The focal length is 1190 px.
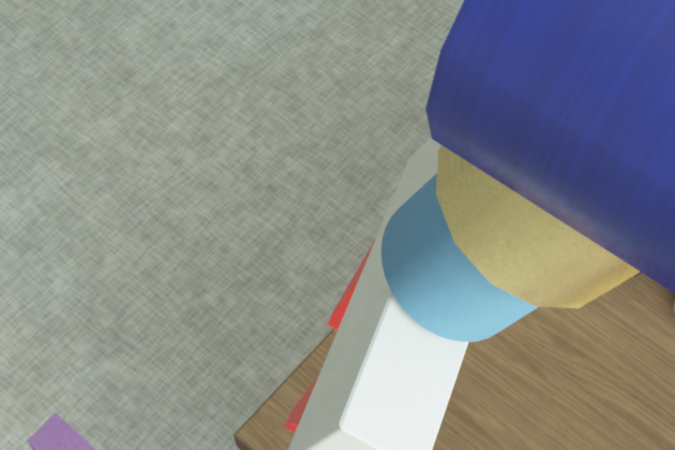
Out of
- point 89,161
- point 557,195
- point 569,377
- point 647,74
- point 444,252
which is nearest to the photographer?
point 647,74

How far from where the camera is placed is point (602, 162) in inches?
10.93

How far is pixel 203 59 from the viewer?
2038 mm

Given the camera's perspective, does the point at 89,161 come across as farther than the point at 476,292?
Yes

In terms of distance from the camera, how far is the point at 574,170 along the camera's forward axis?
285 mm

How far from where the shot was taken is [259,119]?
1977 mm

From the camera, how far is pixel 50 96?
6.587ft

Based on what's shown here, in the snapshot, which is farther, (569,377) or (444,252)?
(569,377)

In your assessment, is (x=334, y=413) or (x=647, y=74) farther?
(x=334, y=413)

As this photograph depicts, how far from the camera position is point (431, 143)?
1.513 feet

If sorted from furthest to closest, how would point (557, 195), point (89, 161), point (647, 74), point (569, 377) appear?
point (89, 161) → point (569, 377) → point (557, 195) → point (647, 74)

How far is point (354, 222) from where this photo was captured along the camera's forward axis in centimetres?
187.9

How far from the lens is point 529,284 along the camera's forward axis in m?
0.339

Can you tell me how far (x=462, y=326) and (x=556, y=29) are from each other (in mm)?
135

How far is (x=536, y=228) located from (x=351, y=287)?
177mm

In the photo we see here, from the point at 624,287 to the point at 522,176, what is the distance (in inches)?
23.63

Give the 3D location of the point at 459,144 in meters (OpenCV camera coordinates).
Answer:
(0.032, -0.021, 0.312)

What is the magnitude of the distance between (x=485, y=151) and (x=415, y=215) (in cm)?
7.7

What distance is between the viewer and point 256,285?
1830 millimetres

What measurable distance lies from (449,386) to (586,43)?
153 millimetres

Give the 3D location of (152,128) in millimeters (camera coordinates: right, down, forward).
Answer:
(-308, -161, 1973)

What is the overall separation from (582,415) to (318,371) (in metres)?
0.188

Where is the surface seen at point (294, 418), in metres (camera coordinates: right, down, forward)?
(-0.017, 0.076, 0.463)
